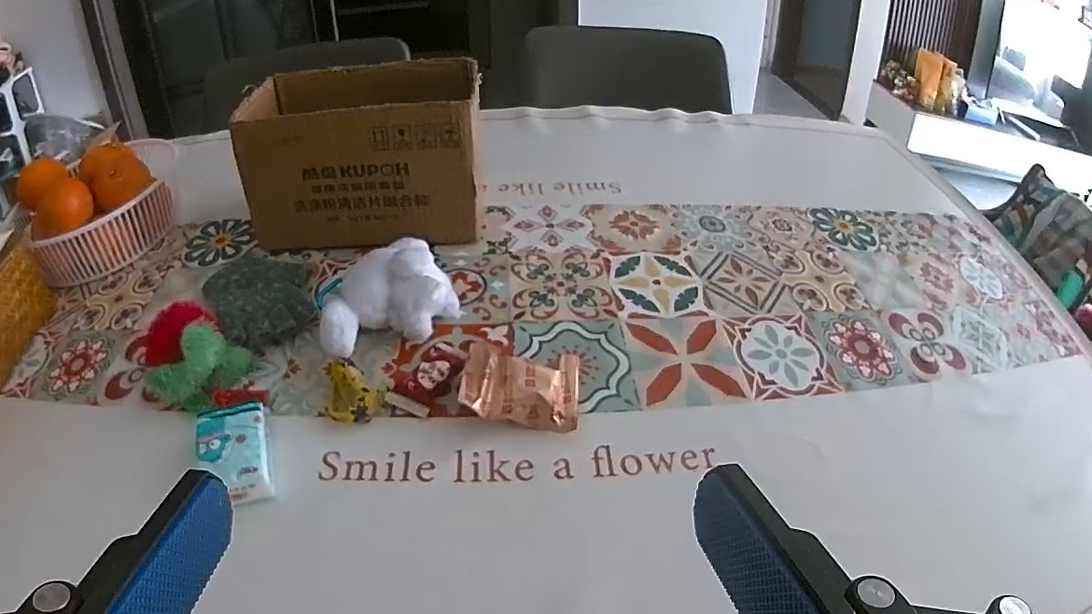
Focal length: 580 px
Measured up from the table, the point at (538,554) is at 0mm.
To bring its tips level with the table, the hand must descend 220mm.
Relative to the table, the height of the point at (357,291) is 46mm.
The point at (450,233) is 16mm above the table.
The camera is 332mm above the table.
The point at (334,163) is 101mm above the table.
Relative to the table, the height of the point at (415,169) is 89mm.
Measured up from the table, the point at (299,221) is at 38mm.
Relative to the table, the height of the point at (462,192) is 62mm.
